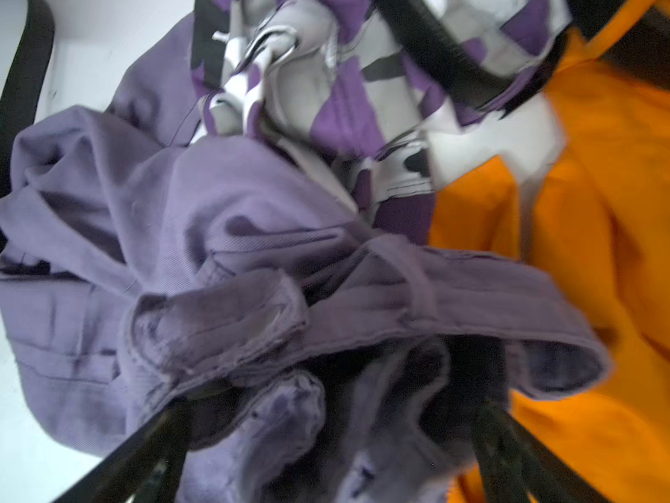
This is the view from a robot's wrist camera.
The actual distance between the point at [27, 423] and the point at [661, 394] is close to 50cm.
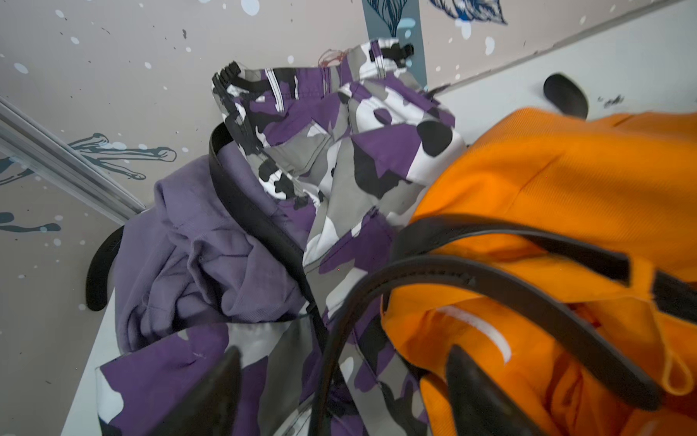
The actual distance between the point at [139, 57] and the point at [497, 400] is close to 52cm.
